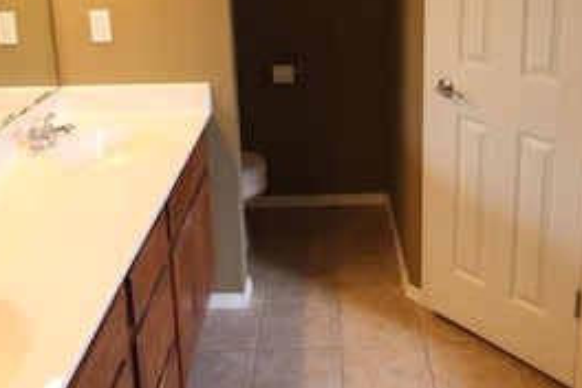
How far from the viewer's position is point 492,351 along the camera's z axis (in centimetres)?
252

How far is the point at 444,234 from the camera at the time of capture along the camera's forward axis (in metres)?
2.53

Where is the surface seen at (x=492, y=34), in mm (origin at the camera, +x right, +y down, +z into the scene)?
(659, -522, 2063)

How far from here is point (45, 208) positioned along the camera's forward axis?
174cm

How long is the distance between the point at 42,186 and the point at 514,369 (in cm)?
169

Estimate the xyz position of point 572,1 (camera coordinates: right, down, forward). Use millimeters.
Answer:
(822, -562, 1820)

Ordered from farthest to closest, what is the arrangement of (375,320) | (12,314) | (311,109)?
(311,109), (375,320), (12,314)

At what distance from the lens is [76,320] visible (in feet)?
4.15

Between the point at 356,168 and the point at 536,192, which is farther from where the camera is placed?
the point at 356,168

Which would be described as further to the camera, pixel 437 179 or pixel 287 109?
pixel 287 109

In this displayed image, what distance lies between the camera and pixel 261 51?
3.42 metres

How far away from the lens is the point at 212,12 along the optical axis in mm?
2342

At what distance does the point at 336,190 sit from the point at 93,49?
5.66 feet

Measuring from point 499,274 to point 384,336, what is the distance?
0.53 metres

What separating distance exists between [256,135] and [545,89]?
6.22 ft

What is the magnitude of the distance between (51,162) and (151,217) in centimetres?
65

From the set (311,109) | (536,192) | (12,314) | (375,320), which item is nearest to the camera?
(12,314)

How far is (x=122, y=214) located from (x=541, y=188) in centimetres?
129

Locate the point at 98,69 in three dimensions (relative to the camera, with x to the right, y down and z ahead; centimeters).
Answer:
(-71, -47, 244)

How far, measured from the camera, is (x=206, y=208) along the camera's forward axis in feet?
8.05

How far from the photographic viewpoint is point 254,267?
3.17m

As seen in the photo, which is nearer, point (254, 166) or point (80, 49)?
point (80, 49)

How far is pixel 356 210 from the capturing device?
12.1 feet
